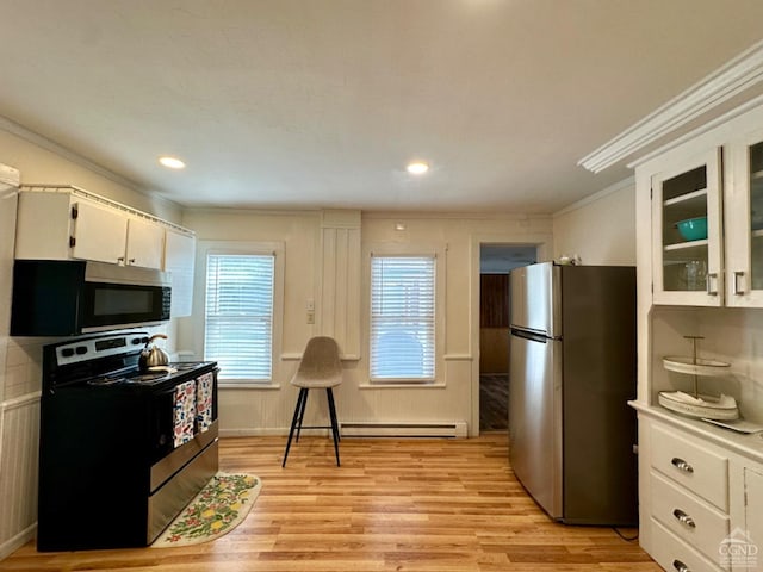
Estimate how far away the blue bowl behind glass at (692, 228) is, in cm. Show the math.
Edges: (677, 228), (707, 228)
Physical span ≈ 15.3 cm
Span in pixels = 707 - 677 = 30 px
Focal length ≈ 340 px
Distance = focal length × physical span / span in pixels = 340 × 15.3 / 30 = 173.4 cm
